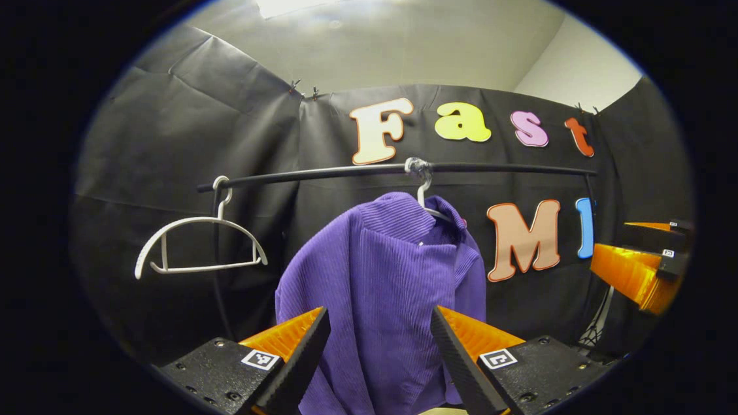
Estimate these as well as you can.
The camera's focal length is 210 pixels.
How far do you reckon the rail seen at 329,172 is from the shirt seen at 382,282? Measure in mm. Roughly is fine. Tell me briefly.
Estimated: 195 mm.
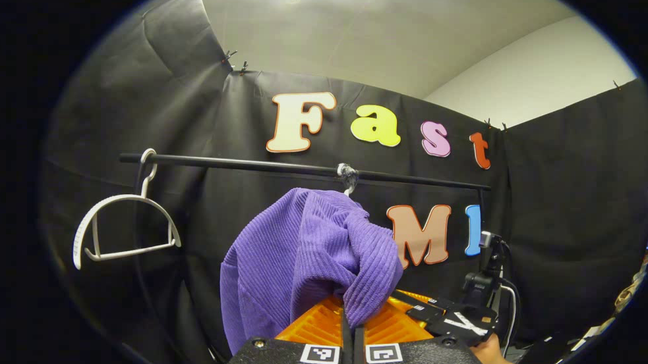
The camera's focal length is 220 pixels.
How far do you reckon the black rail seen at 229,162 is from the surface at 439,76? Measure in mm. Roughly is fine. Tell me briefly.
Estimated: 2366 mm.
